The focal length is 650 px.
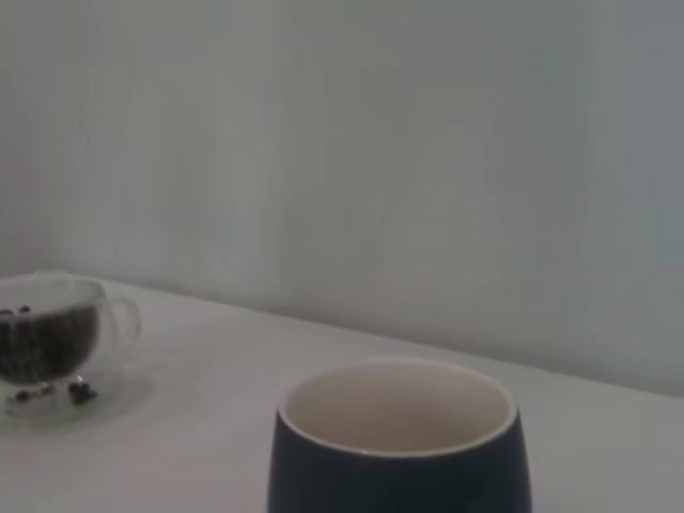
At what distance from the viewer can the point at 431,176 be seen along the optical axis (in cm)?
51.1

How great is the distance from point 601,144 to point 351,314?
25.5 cm

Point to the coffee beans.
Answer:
(43, 337)

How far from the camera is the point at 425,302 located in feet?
1.768

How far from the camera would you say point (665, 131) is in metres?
0.424

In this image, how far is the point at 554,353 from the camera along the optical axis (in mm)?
494

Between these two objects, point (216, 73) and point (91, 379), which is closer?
point (91, 379)

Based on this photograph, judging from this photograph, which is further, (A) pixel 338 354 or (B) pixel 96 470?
(A) pixel 338 354

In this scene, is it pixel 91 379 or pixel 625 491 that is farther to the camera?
pixel 91 379

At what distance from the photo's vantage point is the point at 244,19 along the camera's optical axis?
0.553 m

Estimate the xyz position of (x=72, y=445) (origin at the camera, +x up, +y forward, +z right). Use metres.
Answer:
(-0.110, 0.383, -0.162)

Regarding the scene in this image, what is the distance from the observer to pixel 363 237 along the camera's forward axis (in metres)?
0.558

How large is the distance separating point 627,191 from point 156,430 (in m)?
0.345

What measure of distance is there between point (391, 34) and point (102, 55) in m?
0.327

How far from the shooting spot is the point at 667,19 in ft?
1.351

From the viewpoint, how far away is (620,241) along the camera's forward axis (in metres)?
0.452

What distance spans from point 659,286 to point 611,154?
0.316 feet

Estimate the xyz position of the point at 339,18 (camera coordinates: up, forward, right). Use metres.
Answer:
(0.189, 0.513, -0.008)
